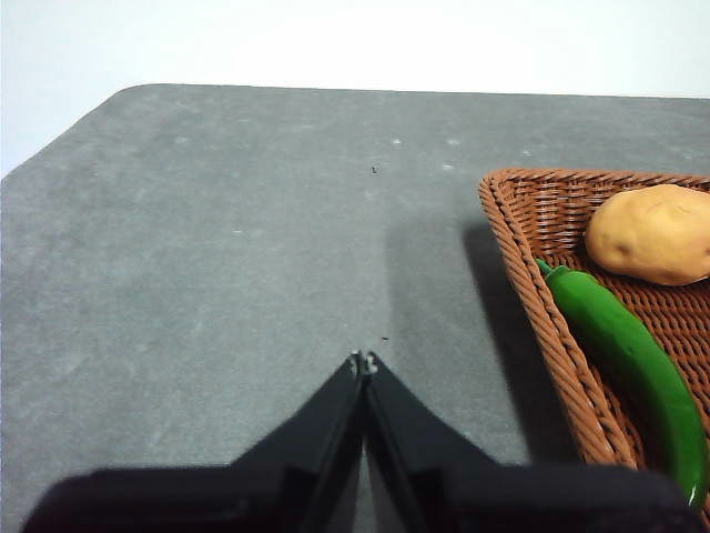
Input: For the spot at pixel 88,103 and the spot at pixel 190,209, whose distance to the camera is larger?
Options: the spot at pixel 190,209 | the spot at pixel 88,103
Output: the spot at pixel 88,103
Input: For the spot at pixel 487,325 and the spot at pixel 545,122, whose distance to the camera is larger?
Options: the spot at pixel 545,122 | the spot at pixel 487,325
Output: the spot at pixel 545,122
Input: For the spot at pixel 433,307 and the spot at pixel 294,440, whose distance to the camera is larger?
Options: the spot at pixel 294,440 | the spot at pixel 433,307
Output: the spot at pixel 433,307
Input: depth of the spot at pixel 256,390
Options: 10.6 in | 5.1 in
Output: 10.6 in
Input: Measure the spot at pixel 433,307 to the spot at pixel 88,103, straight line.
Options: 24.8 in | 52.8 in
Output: 24.8 in
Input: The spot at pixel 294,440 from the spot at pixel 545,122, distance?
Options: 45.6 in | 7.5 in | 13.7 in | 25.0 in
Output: 25.0 in
